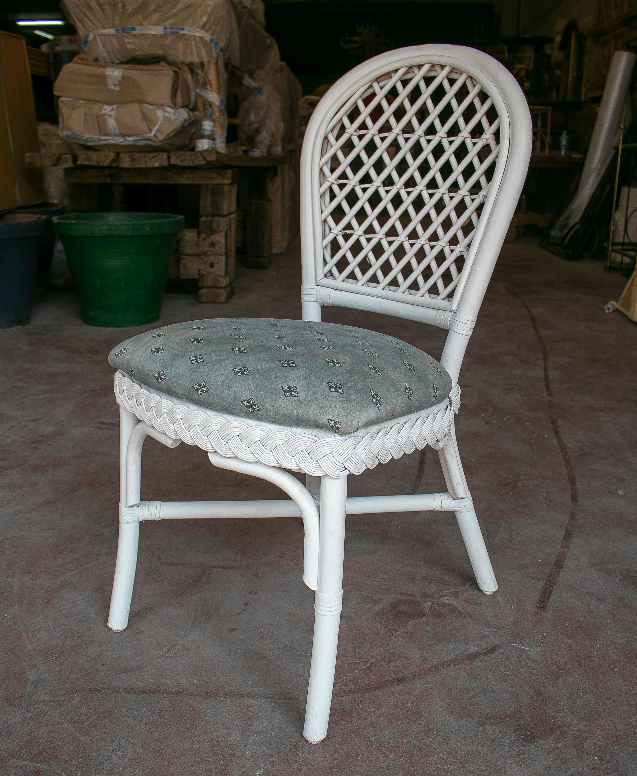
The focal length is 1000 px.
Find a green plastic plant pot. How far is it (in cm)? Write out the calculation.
Position in the image: (118, 262)
Edges: (111, 213), (130, 324)
Size in pixels = sqrt((130 - 111)^2 + (324 - 213)^2) = 113 px
Actual size: about 37.2 cm
Depth = focal length * actual size / size in pixels = 1000 * 37.2 / 113 = 329.2 cm
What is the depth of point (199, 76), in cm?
354.4
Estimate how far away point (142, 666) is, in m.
1.92
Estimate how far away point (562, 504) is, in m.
2.30
